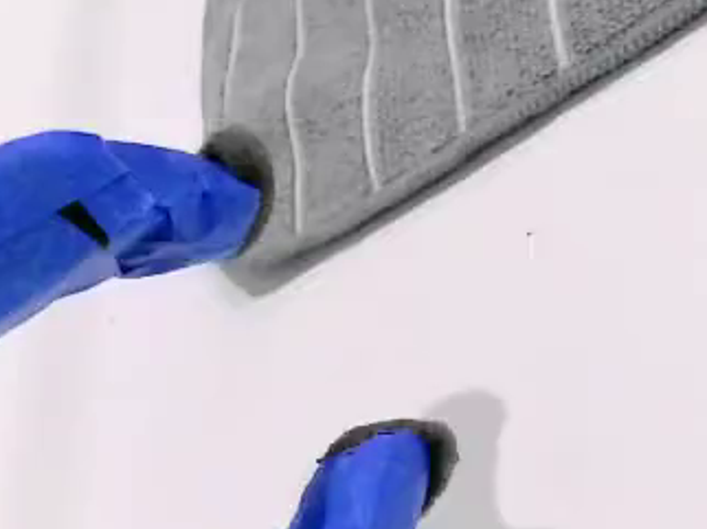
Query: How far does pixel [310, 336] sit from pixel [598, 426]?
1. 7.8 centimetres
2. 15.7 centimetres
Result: 1
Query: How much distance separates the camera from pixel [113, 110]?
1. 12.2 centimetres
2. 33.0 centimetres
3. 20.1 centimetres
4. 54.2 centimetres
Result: 2
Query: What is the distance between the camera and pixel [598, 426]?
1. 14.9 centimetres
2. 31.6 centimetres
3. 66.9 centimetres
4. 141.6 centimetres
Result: 1
